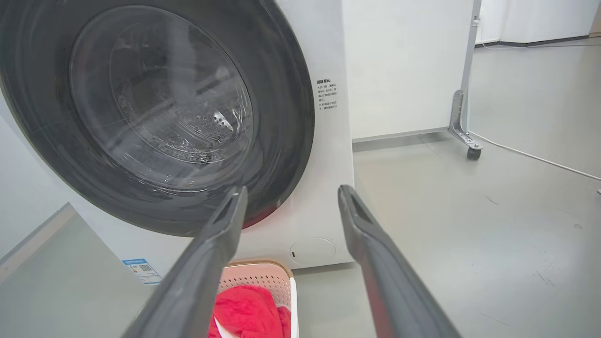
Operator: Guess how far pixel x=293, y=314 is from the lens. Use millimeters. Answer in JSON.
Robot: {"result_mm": 389}
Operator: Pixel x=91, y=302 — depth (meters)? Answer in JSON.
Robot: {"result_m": 0.685}
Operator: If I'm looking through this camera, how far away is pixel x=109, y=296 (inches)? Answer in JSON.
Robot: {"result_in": 27.3}
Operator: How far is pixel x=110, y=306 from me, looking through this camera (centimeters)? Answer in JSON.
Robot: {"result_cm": 65.6}
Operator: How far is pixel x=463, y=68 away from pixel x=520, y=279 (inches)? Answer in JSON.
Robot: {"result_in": 30.6}
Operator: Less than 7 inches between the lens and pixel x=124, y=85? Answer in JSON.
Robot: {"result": false}
